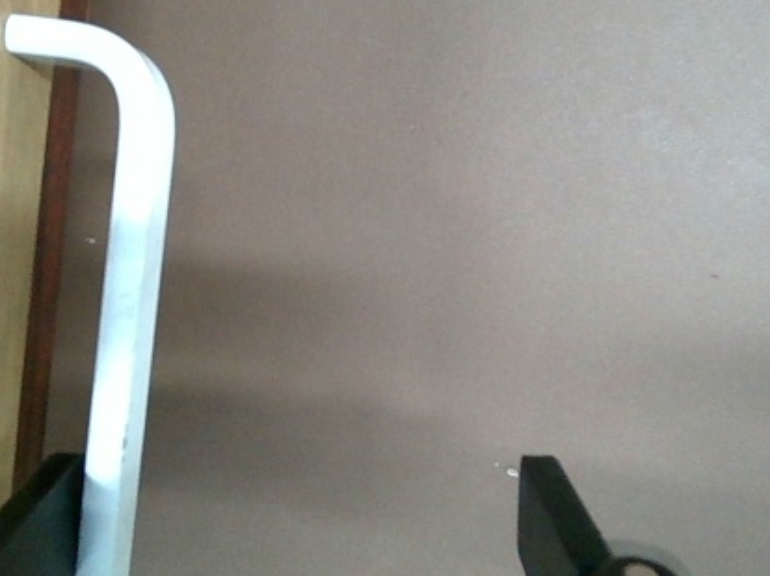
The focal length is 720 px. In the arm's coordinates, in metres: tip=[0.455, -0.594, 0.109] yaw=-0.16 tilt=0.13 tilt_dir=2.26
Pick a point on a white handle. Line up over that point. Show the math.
White handle: pixel (54, 41)
Going straight down, the gripper lands at: (356, 380)
Error right in the image ≈ -0.042 m
Error up in the image ≈ 0.098 m
Image right, in the arm's axes = (cos(yaw), sin(yaw)) = (cos(-0.16), sin(-0.16)) = (0.987, -0.159)
Image up, in the arm's axes = (-sin(yaw), cos(yaw)) = (0.159, 0.987)
Move = error right · image right + error up · image up = -0.042 · (0.987, -0.159) + 0.098 · (0.159, 0.987) = (-0.026, 0.103) m
Target = tip + move = (0.455, -0.594) + (-0.026, 0.103) = (0.429, -0.491) m
Distance to move = √((-0.026)² + 0.103²) = 0.106 m
Already lined up (within 0.02 m)? 0.106 ≥ 0.02, so no
